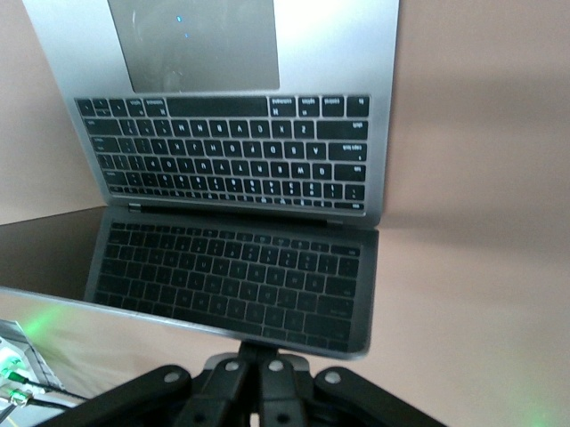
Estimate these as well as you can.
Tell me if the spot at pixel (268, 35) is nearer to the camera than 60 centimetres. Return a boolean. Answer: true
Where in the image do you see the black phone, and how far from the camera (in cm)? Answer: not in view
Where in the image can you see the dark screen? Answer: (232, 277)
